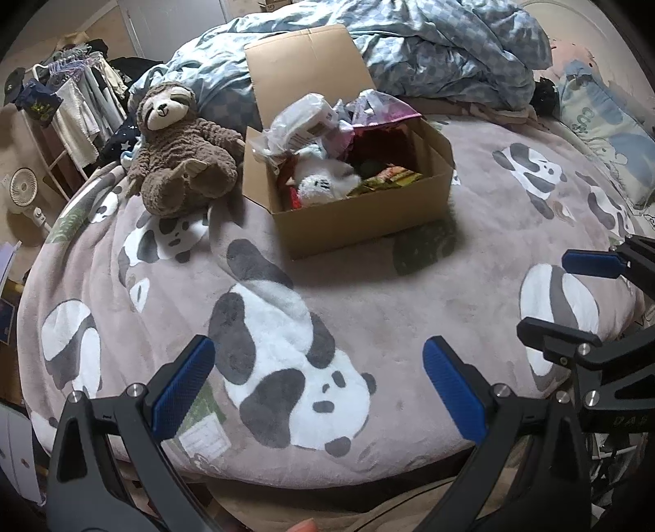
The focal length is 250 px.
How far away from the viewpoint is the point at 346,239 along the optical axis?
0.33m

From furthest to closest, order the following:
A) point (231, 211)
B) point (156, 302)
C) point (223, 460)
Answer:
1. point (231, 211)
2. point (156, 302)
3. point (223, 460)

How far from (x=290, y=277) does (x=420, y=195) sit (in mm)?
196

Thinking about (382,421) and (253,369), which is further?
(253,369)

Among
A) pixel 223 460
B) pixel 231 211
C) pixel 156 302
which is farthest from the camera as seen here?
pixel 231 211

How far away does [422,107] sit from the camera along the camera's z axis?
563mm

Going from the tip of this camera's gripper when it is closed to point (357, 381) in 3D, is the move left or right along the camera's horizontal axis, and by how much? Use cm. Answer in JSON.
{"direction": "right", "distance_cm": 4.3}

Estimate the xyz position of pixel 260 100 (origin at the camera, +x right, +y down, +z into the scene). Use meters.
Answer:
(-0.111, -0.304, 0.395)

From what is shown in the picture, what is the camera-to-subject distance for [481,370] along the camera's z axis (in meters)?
0.23

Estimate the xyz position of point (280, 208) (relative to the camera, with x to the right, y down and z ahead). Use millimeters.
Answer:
(-59, -78, 362)

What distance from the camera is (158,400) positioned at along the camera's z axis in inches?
2.47

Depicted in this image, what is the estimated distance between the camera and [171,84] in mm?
321

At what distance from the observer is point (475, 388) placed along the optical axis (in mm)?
65

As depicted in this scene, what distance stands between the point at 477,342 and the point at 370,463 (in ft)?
0.62

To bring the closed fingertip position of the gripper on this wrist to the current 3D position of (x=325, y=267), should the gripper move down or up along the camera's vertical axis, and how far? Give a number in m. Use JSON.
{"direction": "up", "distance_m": 0.028}

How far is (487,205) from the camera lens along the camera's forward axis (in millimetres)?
355

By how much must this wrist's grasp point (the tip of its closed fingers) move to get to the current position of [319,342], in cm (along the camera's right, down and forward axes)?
(-0.1, 6.0, 15.6)

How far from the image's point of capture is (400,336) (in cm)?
27.8

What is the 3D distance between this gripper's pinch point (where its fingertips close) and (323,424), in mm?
174

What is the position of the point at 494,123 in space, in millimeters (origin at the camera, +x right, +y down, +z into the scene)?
(520, -413, 530)

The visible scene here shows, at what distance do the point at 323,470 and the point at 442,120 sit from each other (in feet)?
2.51

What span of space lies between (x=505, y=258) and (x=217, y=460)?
477mm

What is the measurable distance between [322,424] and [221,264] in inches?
9.93

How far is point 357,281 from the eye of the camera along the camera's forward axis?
32.0 cm

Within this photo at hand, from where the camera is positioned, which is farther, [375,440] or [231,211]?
[231,211]

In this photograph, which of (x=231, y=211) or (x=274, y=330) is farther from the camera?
(x=231, y=211)

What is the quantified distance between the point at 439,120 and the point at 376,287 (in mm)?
529
